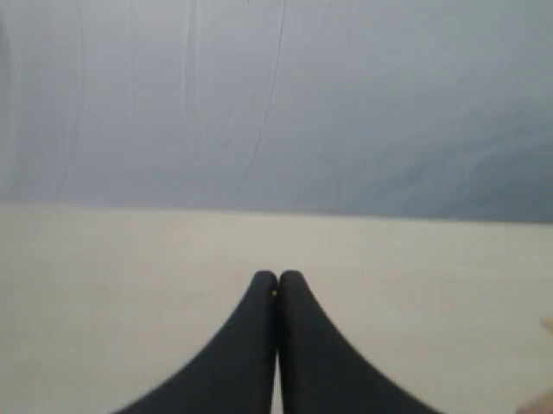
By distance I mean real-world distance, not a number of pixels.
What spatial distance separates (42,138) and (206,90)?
0.315 meters

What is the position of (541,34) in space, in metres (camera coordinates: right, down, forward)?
(0.465, -0.269, 0.750)

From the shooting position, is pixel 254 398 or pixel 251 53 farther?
pixel 251 53

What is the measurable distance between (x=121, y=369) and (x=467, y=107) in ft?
2.317

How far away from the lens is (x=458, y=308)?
0.504m

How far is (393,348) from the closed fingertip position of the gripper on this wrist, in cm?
35.9

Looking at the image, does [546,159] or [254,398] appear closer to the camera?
[254,398]

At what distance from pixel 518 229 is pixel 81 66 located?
2.620 ft

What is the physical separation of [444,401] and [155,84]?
655 millimetres

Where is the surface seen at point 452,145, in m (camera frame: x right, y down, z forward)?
(0.336, -0.081, 0.809)

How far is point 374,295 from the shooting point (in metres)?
0.517

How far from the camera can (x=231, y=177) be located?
0.822m

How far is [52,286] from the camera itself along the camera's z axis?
50.3 cm

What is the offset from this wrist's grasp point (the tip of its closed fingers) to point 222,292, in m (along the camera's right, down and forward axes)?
(-0.064, 0.093, 0.386)

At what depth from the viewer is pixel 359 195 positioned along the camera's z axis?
33.00 inches

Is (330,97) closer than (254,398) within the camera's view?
No

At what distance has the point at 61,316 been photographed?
1.497 ft

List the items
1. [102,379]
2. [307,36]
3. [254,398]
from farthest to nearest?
1. [307,36]
2. [102,379]
3. [254,398]

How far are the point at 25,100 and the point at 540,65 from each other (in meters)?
0.922

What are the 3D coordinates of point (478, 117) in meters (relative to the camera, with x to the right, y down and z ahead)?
(0.376, -0.130, 0.794)

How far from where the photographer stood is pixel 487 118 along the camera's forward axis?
794 millimetres

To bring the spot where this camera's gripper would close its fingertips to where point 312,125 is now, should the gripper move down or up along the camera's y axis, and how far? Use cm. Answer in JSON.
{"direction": "up", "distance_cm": 14.9}

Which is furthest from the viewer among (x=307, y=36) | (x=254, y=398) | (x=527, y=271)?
(x=307, y=36)

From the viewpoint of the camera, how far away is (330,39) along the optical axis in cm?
75.1

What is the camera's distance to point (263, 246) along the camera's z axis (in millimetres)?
616

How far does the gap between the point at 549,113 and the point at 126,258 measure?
2.536ft

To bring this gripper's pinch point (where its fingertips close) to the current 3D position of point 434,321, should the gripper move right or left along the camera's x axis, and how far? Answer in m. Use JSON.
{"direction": "right", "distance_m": 0.176}
